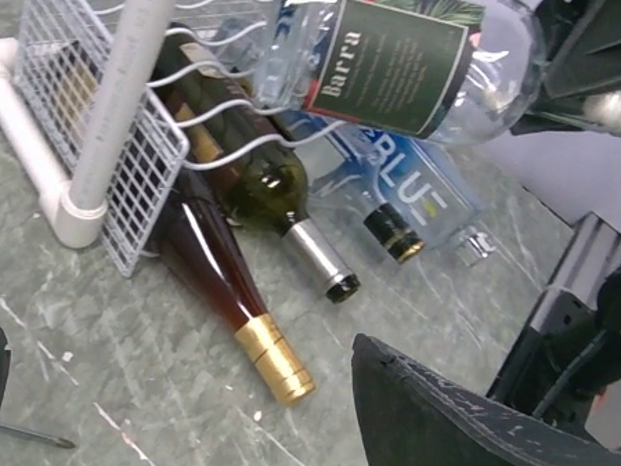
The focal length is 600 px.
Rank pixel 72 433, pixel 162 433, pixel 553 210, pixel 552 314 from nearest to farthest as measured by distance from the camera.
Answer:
1. pixel 72 433
2. pixel 162 433
3. pixel 552 314
4. pixel 553 210

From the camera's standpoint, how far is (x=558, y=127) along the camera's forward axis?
412 mm

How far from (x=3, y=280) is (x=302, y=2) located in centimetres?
26.8

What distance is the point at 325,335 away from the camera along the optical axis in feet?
1.655

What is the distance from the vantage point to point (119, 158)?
0.393m

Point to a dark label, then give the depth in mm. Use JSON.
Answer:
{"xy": [405, 51], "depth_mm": 338}

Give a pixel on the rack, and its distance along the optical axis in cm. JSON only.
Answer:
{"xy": [101, 93], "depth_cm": 33.5}

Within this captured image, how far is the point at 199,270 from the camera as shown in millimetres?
419

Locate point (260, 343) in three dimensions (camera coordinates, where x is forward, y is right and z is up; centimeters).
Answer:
(40.9, -3.5, -7.6)

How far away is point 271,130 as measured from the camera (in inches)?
18.00

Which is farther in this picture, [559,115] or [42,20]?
[42,20]

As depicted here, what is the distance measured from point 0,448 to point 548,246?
0.630 m

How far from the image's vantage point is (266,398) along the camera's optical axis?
43.9 cm

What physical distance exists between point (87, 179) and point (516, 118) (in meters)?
0.264

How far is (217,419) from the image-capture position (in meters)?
0.409

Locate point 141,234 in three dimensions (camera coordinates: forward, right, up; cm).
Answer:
(40.6, -11.8, -0.1)

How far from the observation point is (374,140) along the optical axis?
0.608 metres

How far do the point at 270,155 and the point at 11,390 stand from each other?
26.6 centimetres

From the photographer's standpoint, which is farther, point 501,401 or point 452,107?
point 501,401
